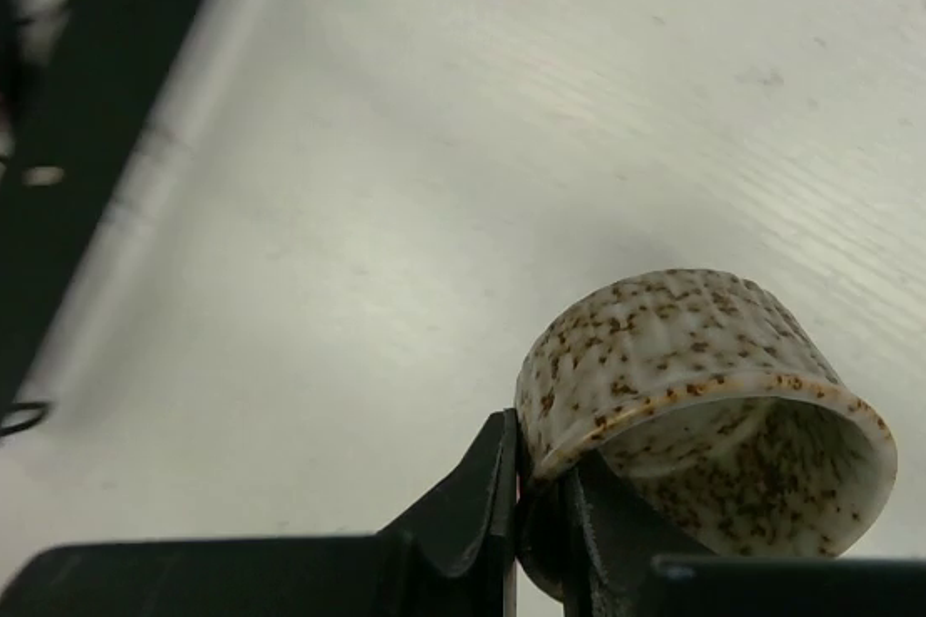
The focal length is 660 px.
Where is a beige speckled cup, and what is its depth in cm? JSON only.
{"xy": [681, 373], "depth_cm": 10.2}
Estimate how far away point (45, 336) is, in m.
0.271
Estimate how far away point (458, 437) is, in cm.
25.6
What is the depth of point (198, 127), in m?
0.266
